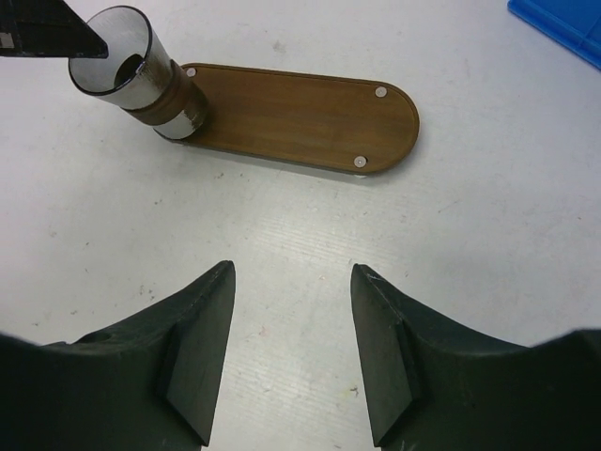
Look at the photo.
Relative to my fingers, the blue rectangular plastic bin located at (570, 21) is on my right.
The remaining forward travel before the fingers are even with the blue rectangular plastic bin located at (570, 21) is 28.8 centimeters.
